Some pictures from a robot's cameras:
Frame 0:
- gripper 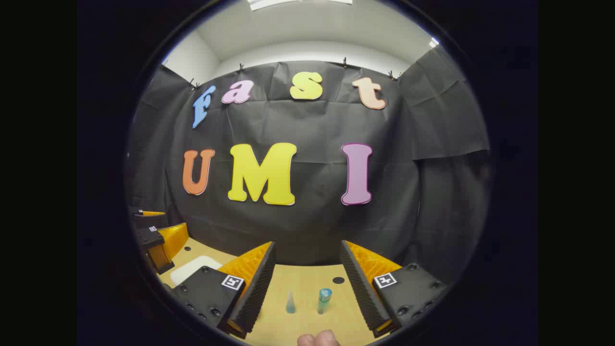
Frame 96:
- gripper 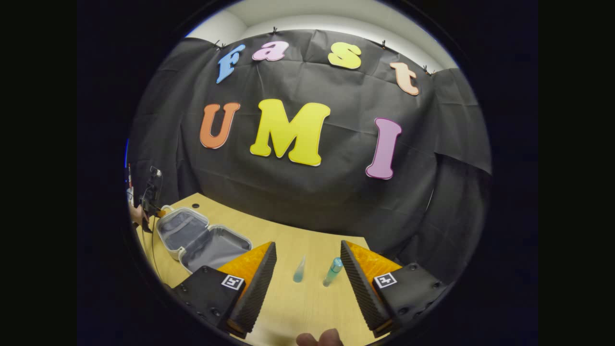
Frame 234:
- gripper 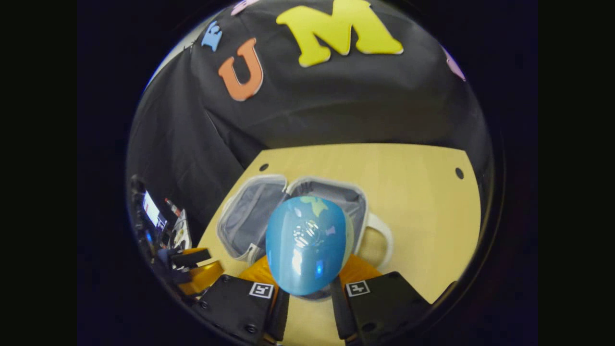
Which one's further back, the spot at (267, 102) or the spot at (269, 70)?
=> The spot at (267, 102)
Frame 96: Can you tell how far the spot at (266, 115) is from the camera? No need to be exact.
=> 71 centimetres
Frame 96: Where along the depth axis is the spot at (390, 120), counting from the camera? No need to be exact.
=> 64 centimetres
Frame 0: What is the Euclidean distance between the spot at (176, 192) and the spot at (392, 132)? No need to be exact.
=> 135 centimetres
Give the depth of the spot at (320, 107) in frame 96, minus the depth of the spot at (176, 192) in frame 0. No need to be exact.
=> -10 centimetres
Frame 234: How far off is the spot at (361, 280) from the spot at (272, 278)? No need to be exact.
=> 5 centimetres
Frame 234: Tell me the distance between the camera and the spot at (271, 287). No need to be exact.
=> 7 centimetres
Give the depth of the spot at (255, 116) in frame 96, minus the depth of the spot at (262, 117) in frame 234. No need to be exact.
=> 17 centimetres
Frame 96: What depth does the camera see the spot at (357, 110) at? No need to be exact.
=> 65 centimetres
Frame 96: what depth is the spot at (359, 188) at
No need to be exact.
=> 77 centimetres
